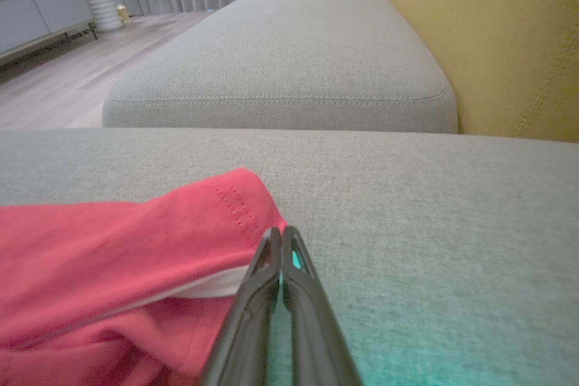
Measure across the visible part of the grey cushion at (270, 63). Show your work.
Actual size ≈ 46.8 cm
Edge pixels: (143, 61), (438, 66)
Size in pixels = √((438 − 143)² + (66 − 61)²) = 295 px
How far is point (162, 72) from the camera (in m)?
0.402
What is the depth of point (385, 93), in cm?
33.4
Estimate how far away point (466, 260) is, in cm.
10.6
